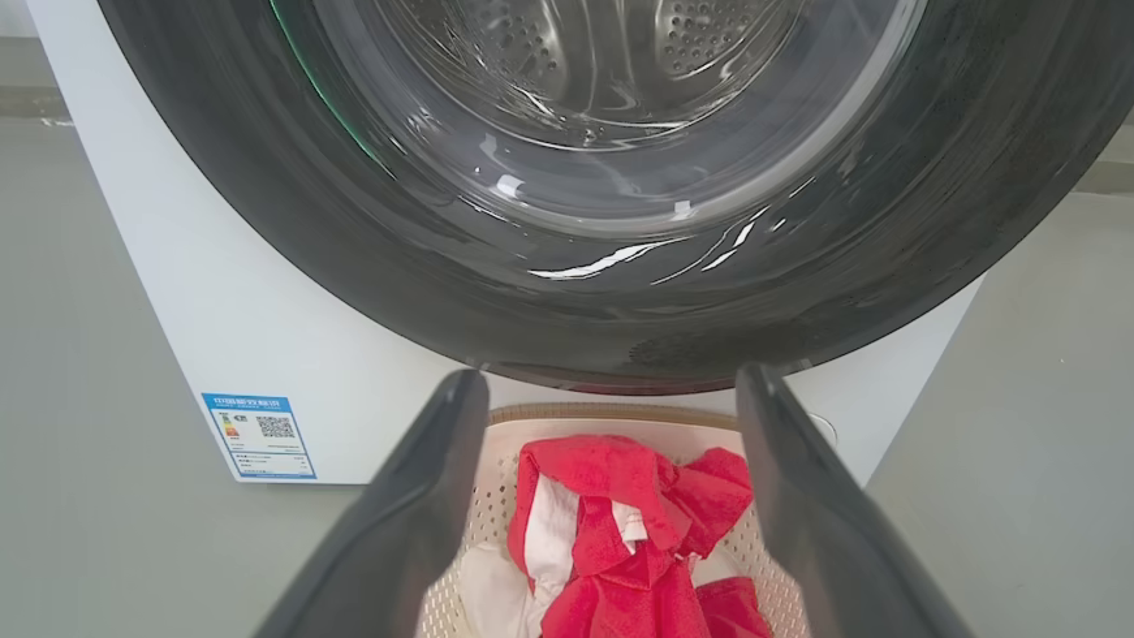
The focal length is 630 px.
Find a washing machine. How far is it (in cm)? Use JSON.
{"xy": [602, 112], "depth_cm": 40.6}
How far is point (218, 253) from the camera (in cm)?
40.7
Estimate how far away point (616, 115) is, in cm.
40.7
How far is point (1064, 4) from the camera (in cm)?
30.1
